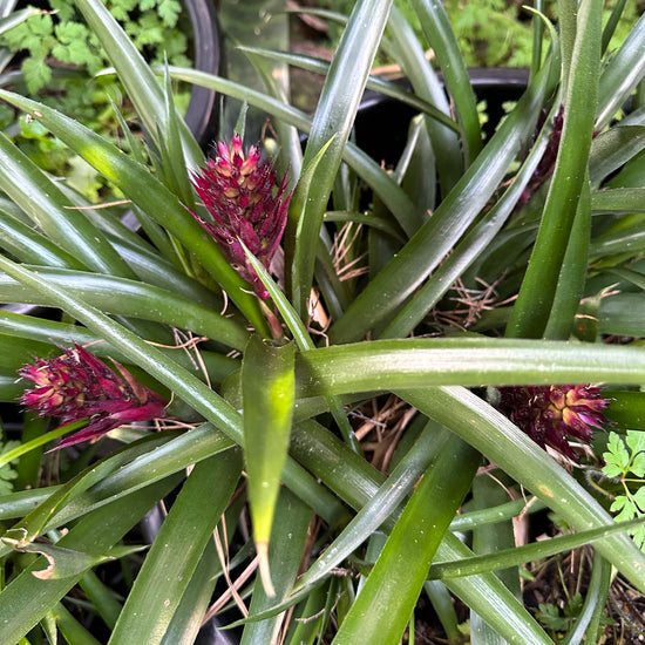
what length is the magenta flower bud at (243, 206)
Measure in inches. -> 4.5
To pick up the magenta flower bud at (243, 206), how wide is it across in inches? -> 2.6
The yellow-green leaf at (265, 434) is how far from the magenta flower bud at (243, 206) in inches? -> 7.2
